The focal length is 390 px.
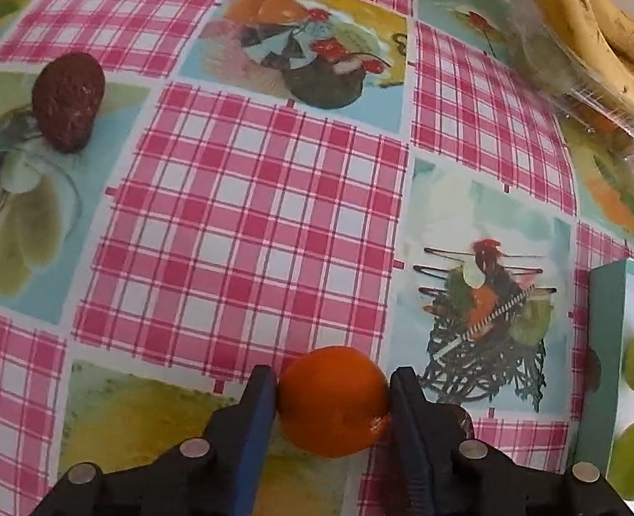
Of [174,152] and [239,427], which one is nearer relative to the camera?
[239,427]

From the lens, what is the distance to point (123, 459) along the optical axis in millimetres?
111

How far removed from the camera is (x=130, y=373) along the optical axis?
0.399 feet

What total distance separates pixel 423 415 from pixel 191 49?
0.184 metres

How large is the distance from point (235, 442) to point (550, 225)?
7.79 inches

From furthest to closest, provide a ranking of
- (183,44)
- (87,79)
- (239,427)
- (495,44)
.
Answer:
(495,44), (183,44), (87,79), (239,427)

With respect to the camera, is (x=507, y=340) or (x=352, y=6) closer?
(x=507, y=340)

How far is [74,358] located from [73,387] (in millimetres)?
11

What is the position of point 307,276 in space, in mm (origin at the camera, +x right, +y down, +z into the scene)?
(-4, 7, 150)

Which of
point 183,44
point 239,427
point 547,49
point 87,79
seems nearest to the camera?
point 239,427

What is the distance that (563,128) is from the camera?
0.747 ft

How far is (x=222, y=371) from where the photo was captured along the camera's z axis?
5.15 inches

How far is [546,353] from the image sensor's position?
170mm

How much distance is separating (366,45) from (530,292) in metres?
0.162

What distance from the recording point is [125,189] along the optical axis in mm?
140

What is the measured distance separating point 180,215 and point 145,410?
7.4cm

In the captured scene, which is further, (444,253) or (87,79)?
(444,253)

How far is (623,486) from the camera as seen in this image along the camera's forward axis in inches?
5.15

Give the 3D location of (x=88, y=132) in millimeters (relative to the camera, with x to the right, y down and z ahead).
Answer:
(-95, -53, 134)

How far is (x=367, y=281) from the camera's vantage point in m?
0.155

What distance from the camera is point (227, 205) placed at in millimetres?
149

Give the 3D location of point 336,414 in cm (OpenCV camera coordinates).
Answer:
(0.6, 4.7, 11.0)

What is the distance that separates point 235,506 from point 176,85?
166mm
